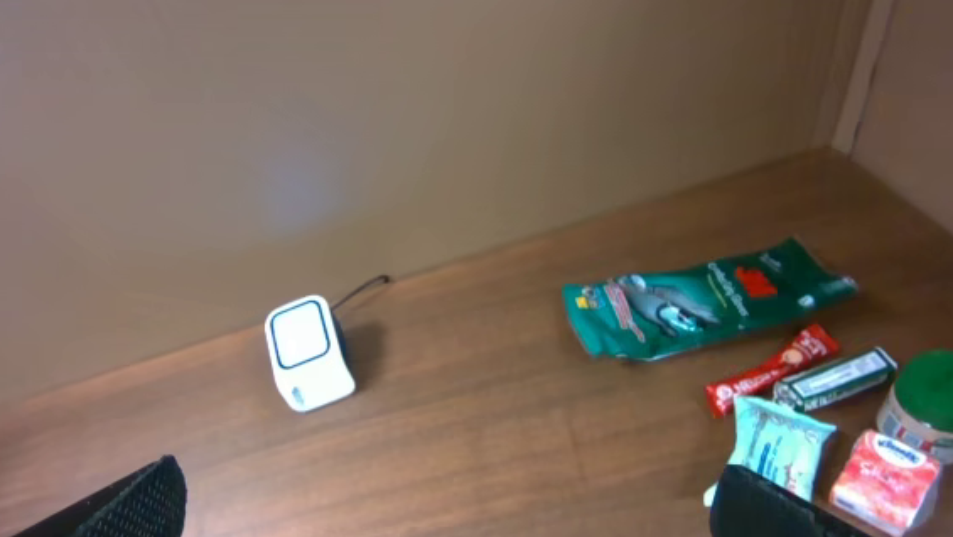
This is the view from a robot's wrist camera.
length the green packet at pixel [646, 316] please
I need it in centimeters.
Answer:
29.1 cm.
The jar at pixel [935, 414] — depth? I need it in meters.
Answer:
0.434 m.
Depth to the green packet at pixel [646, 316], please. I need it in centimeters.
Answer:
64.1 cm.
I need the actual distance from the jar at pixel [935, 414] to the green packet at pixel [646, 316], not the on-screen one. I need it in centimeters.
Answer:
26.9 cm.
